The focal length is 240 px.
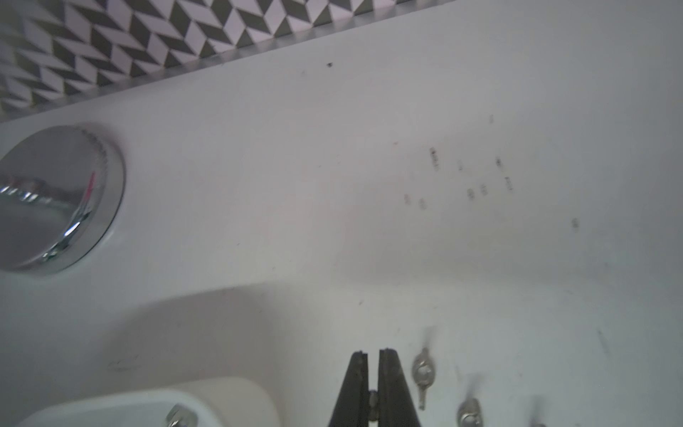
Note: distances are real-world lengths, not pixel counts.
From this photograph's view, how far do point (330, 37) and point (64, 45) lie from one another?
1.005 feet

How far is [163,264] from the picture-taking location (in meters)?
0.223

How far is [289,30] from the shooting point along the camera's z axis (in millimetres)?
280

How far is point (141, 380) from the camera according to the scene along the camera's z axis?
0.196 m

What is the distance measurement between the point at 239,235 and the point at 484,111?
250 millimetres

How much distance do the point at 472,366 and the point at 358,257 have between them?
108 mm

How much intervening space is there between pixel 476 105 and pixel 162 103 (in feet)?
1.136

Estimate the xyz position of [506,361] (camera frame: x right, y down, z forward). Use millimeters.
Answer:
(111, 94, 167)

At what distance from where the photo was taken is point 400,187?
0.212m

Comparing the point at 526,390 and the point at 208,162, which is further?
the point at 208,162

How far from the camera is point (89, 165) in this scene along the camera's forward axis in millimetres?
243

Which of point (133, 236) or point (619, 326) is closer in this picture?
point (619, 326)

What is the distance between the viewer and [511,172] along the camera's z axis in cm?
20.3

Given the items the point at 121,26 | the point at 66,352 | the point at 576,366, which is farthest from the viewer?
the point at 121,26

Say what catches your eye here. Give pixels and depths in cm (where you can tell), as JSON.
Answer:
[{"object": "chrome glass stand", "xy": [56, 199]}, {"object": "small wing nut", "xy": [374, 401], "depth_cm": 6.9}]

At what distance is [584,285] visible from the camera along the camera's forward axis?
0.567 ft

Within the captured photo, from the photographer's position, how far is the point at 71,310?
8.75 inches

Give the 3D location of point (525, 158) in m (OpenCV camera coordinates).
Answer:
(0.152, -0.048, 0.204)
